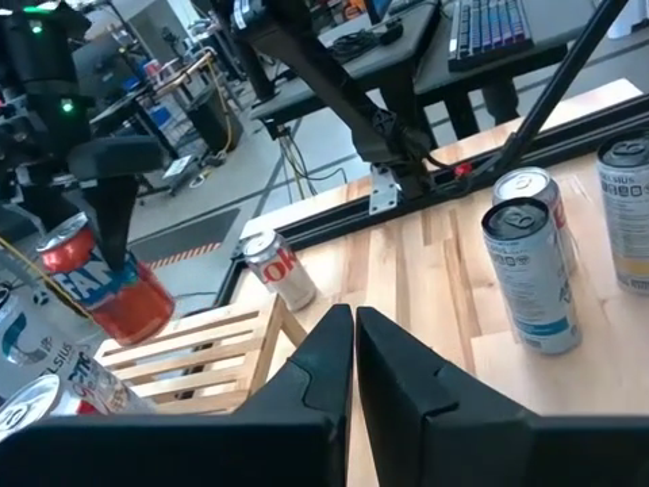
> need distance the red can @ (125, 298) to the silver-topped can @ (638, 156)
Approximately 448 millimetres
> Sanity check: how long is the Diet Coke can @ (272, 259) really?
Approximately 132 millimetres
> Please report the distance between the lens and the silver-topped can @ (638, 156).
Approximately 354 millimetres
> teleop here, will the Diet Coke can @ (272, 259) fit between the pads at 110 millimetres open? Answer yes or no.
Yes
